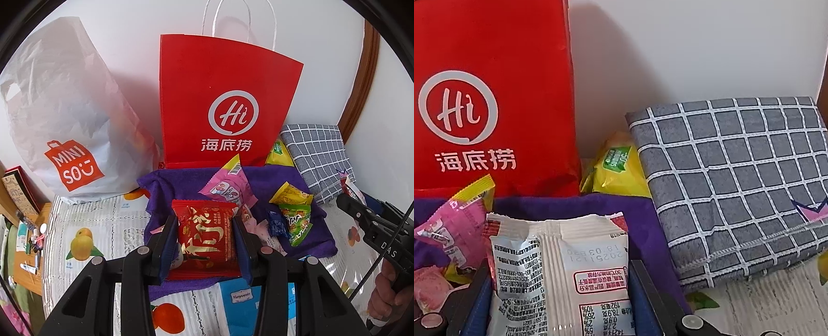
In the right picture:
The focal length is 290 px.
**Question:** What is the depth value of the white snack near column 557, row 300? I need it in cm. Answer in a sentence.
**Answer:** That's 9.2cm.

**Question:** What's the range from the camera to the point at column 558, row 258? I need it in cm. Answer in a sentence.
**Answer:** I'd say 10.5cm.

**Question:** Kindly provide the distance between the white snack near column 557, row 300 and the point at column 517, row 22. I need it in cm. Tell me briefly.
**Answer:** About 21.1cm.

